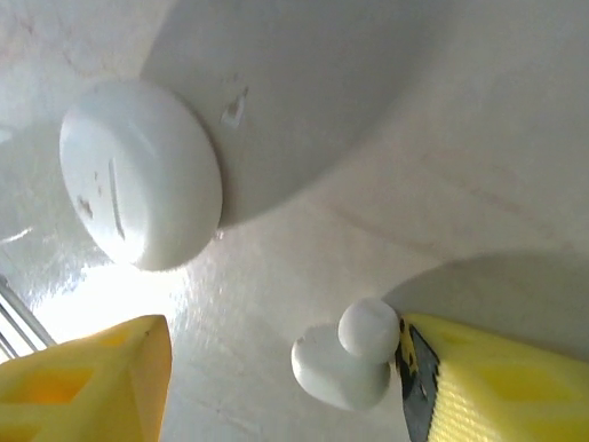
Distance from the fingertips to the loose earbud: 0.013 metres.
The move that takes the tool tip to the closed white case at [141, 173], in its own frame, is 0.031 metres left, 0.028 metres up and 0.020 metres forward.
